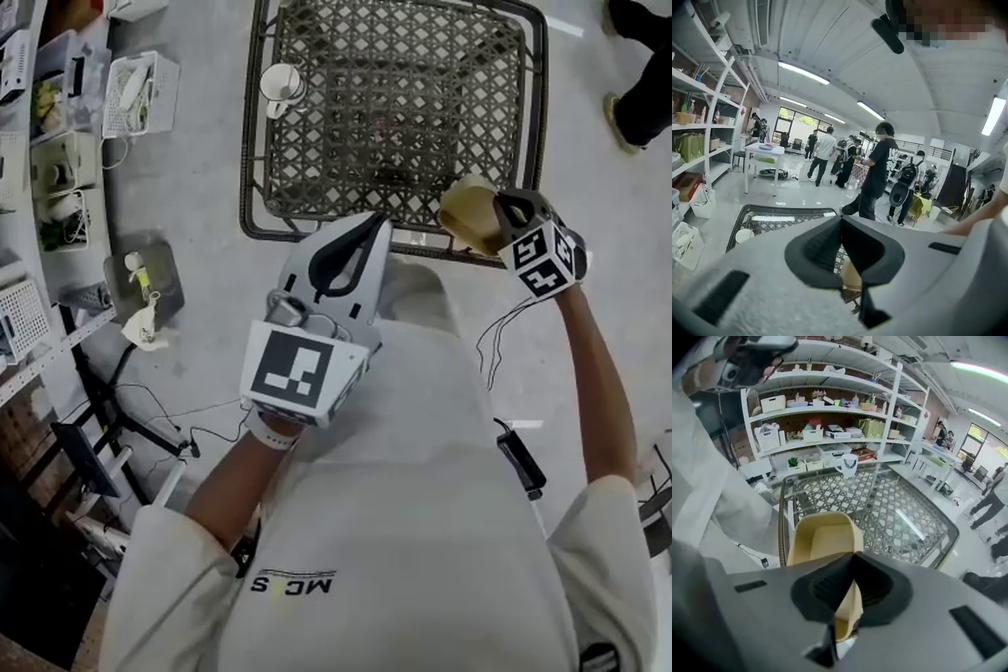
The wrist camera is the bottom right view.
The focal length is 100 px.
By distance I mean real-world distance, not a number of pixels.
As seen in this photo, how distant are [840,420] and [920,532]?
2.104 meters

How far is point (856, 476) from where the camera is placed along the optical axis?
0.495m

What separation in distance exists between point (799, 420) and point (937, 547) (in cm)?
212.1

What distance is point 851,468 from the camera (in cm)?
42.6

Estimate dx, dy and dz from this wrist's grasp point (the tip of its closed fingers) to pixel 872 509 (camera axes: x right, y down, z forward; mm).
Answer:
(112, -30, 244)

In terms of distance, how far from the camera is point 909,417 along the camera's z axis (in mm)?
1279

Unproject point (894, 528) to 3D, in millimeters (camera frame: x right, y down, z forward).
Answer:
(182, 84, 296)

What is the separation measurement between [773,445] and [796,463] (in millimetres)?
499

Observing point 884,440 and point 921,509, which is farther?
point 884,440

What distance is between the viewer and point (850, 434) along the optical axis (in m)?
1.239

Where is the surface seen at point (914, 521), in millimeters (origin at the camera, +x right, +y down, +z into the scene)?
(276, 70, 305)

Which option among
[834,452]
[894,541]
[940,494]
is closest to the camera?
[894,541]

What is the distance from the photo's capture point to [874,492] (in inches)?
16.31

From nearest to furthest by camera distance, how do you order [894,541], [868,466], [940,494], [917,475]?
[894,541] → [868,466] → [940,494] → [917,475]

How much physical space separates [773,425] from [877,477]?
50.62 inches

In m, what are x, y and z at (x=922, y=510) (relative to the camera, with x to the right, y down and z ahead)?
(0.349, 0.028, 0.336)

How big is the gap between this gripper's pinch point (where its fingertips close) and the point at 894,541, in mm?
232

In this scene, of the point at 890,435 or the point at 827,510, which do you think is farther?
the point at 890,435

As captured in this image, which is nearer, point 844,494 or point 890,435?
point 844,494

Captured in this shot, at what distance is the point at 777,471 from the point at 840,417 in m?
1.455

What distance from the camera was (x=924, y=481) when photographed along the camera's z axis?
1.703 meters

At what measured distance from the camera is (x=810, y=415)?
1309mm

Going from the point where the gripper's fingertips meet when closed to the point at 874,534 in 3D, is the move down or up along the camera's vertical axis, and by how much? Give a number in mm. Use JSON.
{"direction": "down", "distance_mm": 44}

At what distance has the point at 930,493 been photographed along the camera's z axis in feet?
3.879

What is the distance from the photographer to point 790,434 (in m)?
1.208

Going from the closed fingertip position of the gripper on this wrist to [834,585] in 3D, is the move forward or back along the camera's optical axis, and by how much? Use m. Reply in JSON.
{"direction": "back", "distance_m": 0.036}

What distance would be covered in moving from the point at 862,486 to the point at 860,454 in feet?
5.154
